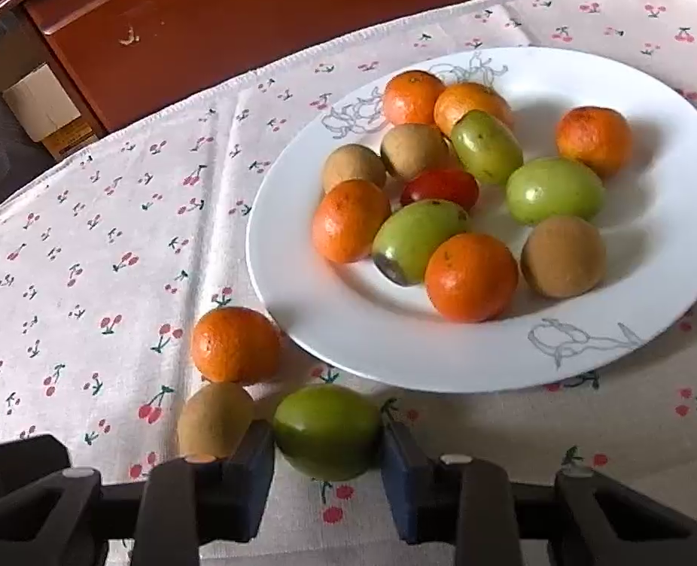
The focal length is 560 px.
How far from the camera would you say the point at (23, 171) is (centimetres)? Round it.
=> approx. 54 centimetres
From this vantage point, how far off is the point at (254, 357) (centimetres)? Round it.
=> approx. 19 centimetres
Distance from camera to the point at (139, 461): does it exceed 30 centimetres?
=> nope
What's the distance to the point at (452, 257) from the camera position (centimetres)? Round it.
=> approx. 17 centimetres
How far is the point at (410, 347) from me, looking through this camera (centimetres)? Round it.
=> approx. 18 centimetres
